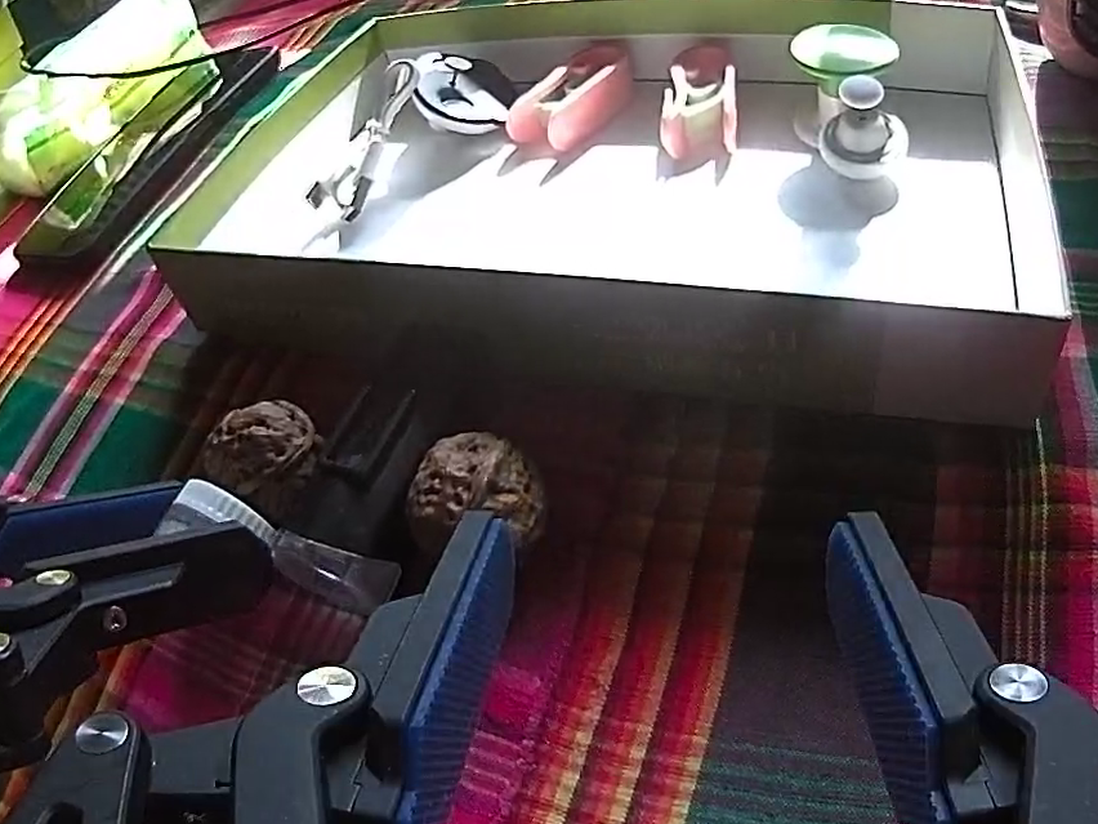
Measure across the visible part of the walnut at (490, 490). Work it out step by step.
Physical span ≈ 2.7 cm
Endpoints: (408, 497), (541, 487)
Apparent span = sqrt((541 - 408)^2 + (497 - 487)^2) = 133 px
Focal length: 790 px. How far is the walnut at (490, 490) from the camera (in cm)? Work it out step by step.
Depth = focal length * physical span / apparent span = 790 * 2.7 / 133 = 16.0 cm
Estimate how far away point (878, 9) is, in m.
0.25
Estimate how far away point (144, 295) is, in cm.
24.8
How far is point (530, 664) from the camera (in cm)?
14.4
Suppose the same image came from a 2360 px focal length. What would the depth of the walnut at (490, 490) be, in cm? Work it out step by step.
Depth = focal length * physical span / apparent span = 2360 * 2.7 / 133 = 47.9 cm
